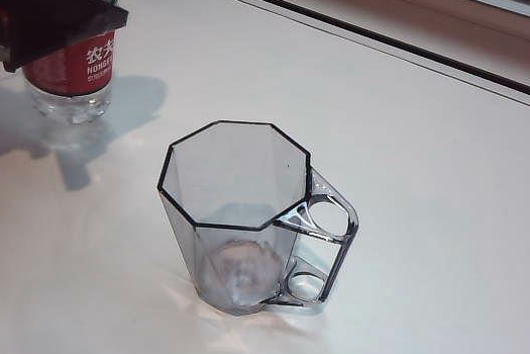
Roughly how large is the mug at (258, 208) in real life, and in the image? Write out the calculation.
Physical size: about 12.3 cm
Opposite edges: (226, 120), (295, 305)
Apparent size = sqrt((295 - 226)^2 + (305 - 120)^2) = 197 px
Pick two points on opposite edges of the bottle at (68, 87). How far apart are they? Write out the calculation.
Physical size: about 6.3 cm
Opposite edges: (33, 100), (112, 71)
Apparent size = sqrt((112 - 33)^2 + (100 - 71)^2) = 84 px
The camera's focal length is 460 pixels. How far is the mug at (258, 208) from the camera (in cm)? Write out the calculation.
Depth = focal length * physical size / apparent size = 460 * 12.3 / 197 = 28.7 cm
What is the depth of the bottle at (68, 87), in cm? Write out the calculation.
Depth = focal length * physical size / apparent size = 460 * 6.3 / 84 = 34.5 cm
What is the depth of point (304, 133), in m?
0.40
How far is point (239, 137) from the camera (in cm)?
25.7
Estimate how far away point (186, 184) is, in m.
0.26
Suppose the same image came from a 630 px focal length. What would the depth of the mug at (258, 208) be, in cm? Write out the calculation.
Depth = focal length * physical size / apparent size = 630 * 12.3 / 197 = 39.3 cm
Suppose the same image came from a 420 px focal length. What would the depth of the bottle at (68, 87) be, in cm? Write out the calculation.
Depth = focal length * physical size / apparent size = 420 * 6.3 / 84 = 31.5 cm
